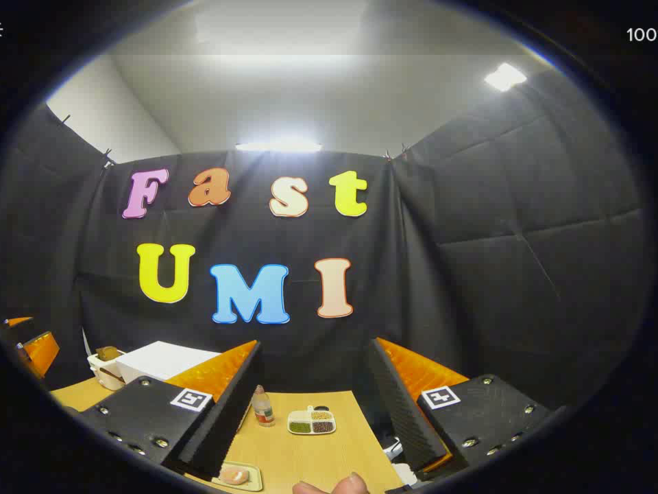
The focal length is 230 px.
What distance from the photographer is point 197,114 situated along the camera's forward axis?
169.8 cm

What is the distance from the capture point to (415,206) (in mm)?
909

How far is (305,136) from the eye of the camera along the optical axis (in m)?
2.383

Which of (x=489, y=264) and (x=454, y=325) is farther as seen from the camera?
(x=454, y=325)

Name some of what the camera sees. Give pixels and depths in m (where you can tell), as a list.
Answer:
- small bottle (263, 406): 0.456 m
- divided dish (311, 422)

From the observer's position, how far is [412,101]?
1681 millimetres

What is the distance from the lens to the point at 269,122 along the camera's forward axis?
206.9 centimetres

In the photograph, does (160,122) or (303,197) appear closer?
(303,197)

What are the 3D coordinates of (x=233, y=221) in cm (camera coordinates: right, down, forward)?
(-42.0, -12.8, 89.8)

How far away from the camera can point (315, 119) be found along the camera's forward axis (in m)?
2.062

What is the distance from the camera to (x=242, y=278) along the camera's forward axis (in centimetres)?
85.5

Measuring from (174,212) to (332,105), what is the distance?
77.11 inches

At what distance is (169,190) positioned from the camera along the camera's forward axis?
33.41 inches

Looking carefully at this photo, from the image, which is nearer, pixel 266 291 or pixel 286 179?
pixel 266 291

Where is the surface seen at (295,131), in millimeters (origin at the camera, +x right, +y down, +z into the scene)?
(-373, -1571, 2268)

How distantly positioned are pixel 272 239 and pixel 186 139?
252.9 cm

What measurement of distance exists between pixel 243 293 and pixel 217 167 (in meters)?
0.717

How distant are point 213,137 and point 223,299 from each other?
2.499 m
